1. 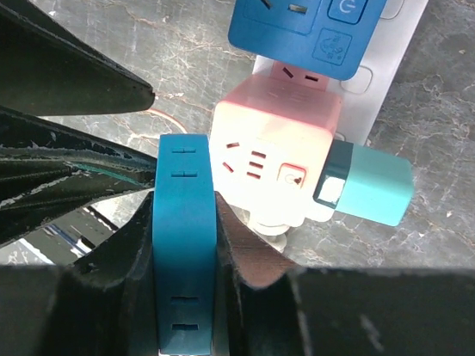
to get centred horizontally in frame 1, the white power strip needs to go left.
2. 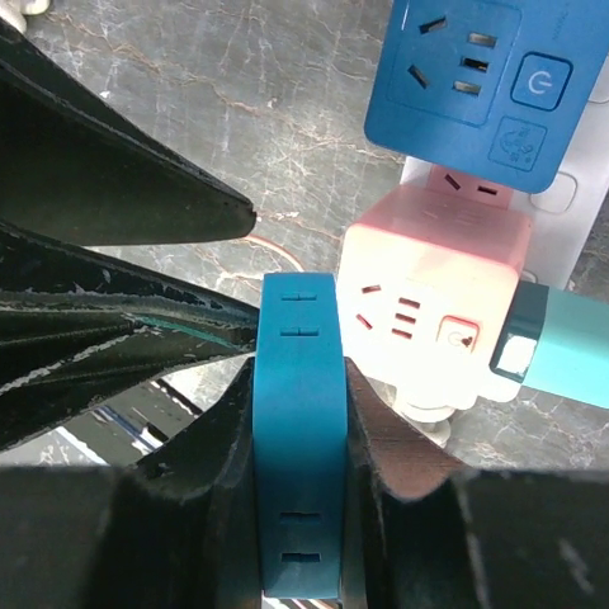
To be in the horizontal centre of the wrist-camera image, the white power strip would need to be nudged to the left.
